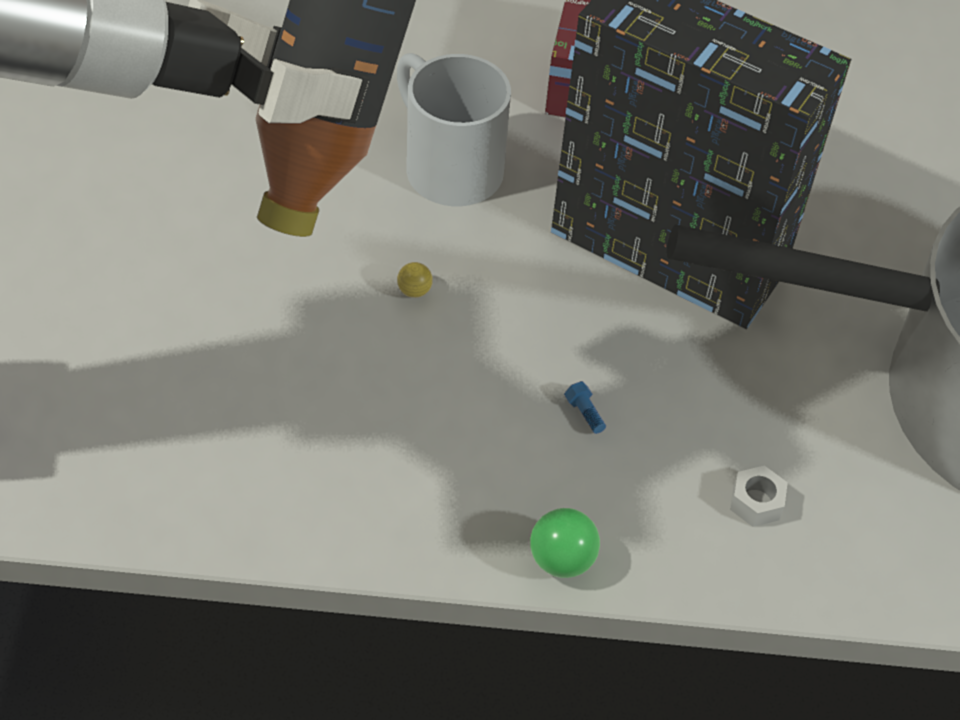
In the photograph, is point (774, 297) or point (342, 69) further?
point (774, 297)

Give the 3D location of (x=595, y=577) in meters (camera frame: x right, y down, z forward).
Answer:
(0.072, 0.135, 1.006)

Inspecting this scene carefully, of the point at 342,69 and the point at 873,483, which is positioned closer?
the point at 342,69

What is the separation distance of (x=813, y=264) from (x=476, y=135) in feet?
0.870

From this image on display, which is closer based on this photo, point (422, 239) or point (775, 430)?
point (775, 430)

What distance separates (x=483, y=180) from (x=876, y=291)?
0.308 meters

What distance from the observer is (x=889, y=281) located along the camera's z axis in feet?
3.303

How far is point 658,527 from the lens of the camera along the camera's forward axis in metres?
1.030

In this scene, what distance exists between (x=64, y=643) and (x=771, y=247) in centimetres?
109.7

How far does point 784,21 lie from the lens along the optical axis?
1.328 meters

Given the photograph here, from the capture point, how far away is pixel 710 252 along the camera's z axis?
3.245 ft

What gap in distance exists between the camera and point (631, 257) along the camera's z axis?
1.144m

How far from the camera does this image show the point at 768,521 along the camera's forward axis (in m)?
1.034

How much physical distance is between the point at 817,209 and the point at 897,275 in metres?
0.202

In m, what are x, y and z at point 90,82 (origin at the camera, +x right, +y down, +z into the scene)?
(-0.174, -0.124, 0.725)

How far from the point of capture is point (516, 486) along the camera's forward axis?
104.3cm

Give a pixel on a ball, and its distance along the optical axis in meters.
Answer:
(414,279), 1.114 meters

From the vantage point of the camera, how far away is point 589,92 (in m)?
1.054

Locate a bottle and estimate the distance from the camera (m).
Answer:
(318,139), 0.794 m
